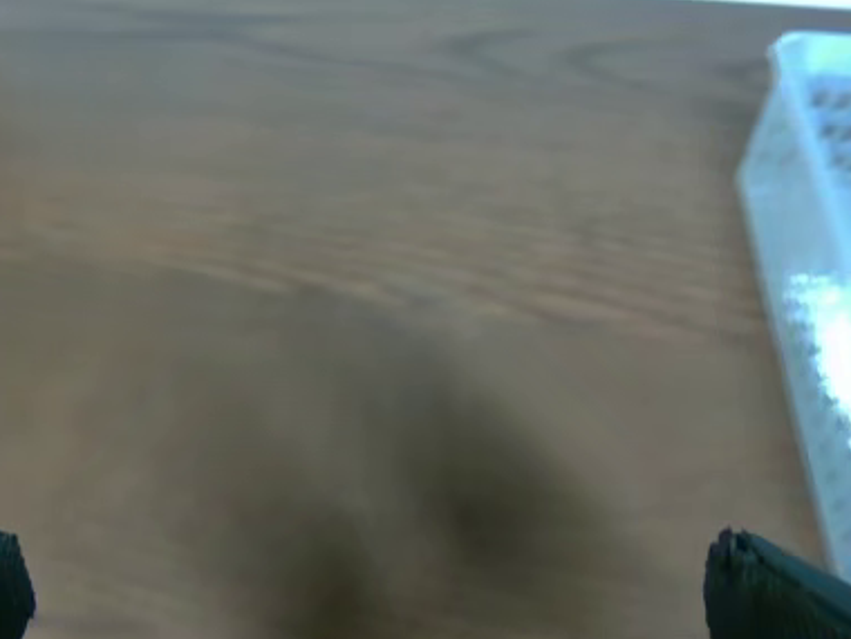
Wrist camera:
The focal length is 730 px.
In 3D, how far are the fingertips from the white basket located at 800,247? Approx. 13.5 in.
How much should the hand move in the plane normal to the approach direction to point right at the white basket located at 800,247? Right by 8.4 in and down by 2.1 in.
